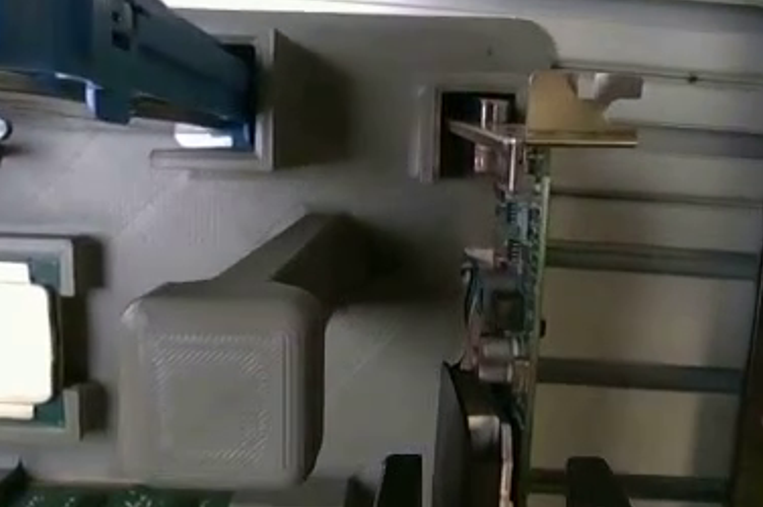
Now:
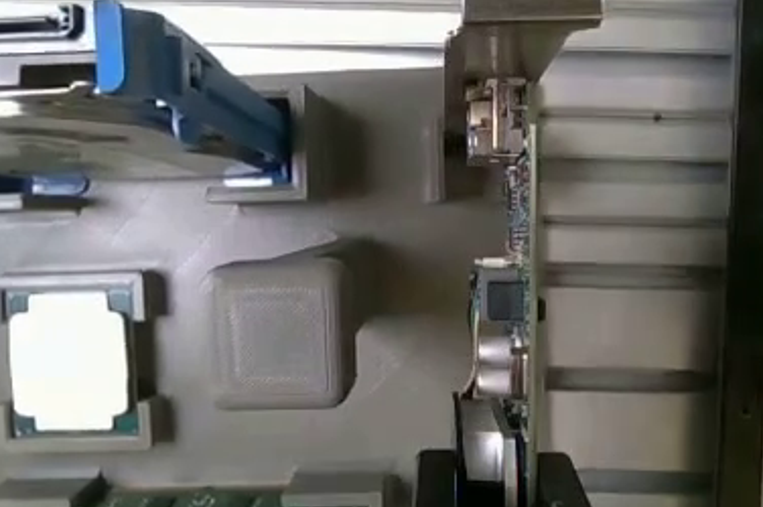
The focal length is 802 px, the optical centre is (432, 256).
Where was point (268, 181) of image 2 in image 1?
[228, 141]
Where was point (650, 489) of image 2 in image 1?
[652, 495]
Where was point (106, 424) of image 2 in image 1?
[26, 413]
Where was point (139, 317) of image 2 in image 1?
[67, 291]
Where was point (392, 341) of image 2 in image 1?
[369, 331]
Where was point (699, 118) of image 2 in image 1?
[741, 82]
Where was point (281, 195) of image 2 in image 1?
[240, 165]
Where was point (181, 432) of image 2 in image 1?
[115, 423]
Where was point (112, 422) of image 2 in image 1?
[33, 411]
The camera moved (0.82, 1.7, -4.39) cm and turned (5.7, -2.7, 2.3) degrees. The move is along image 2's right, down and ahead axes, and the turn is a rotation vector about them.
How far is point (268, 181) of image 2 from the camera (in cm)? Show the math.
Same point in image 1: (228, 141)
Lens distortion: small
With the camera's turn undone = (228, 141) rotated by (-5.7, 2.7, -2.3) degrees = (267, 230)
Parallax in y = 230 - 181 = 49 px
Pixels from centre = 230 - 256 = -26 px
Depth = (focal length * move down - pixels from centre * move ahead) / parallax = (802 * 1.7 - (-26) * (-4.39)) / 49 = (1363.4 - 114.14) / 49 = 1249.26 / 49 = 25.5 cm
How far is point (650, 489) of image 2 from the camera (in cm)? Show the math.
Same point in image 1: (652, 495)
Lens distortion: small
With the camera's turn undone = (652, 495) rotated by (-5.7, 2.7, -2.3) degrees = (713, 579)
Parallax in y = 579 - 489 = 90 px
Pixels from centre = 579 - 256 = 323 px
Depth = (focal length * move down - pixels from centre * move ahead) / parallax = (802 * 1.7 - 323 * (-4.39)) / 90 = (1363.4 - (-1417.97)) / 90 = 2781.37 / 90 = 30.9 cm
